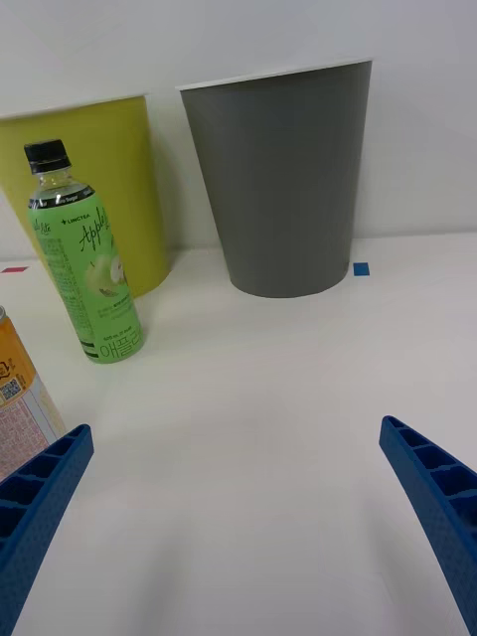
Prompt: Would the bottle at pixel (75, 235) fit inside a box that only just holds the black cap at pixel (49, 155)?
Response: no

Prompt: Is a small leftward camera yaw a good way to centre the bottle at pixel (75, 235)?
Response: yes

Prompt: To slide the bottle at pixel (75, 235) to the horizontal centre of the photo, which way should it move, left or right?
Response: right

